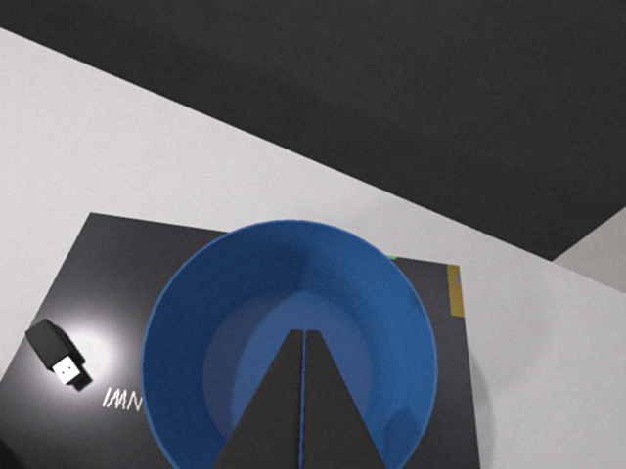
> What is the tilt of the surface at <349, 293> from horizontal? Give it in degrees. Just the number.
63
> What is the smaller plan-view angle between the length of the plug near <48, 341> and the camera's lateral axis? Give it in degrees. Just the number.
44
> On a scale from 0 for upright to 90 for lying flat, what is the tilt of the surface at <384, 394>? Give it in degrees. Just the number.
28
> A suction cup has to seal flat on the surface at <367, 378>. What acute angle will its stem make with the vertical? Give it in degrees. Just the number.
2
